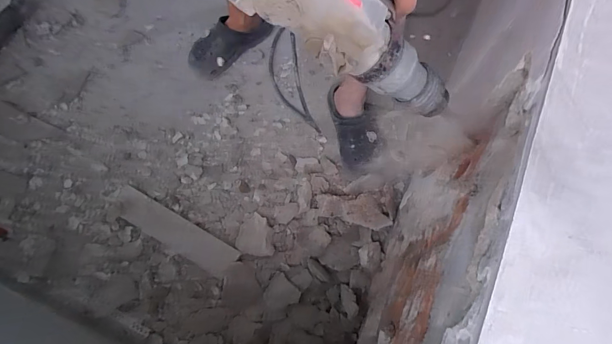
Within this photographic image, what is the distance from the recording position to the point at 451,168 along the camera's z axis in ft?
1.806

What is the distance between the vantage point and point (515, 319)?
228mm

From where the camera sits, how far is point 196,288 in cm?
75.8

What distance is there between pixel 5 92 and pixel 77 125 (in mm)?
242

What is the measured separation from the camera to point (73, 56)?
1.009 metres

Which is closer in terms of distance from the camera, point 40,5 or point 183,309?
point 183,309

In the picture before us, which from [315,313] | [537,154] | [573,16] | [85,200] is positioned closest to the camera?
[537,154]

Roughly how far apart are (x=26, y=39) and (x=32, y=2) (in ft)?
0.376

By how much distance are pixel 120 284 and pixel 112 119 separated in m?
0.431

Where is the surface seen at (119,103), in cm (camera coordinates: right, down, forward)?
(-50.4, -18.5, 94.5)

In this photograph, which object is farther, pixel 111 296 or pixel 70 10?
pixel 70 10

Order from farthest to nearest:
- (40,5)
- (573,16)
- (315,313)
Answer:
1. (40,5)
2. (315,313)
3. (573,16)

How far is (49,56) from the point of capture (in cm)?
101.3

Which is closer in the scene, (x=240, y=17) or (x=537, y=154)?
(x=537, y=154)

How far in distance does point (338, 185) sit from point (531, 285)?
62.4 cm

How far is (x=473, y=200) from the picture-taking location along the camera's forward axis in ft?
1.364

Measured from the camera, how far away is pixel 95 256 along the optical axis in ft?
2.536

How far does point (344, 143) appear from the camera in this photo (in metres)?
0.850

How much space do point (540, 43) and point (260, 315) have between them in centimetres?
65.8

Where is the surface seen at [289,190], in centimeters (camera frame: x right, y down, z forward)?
(-3.9, 4.6, 84.3)

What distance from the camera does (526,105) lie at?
12.64 inches

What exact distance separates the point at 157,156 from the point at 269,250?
374 millimetres

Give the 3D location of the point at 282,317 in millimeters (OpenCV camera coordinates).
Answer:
(-48, 297, 715)
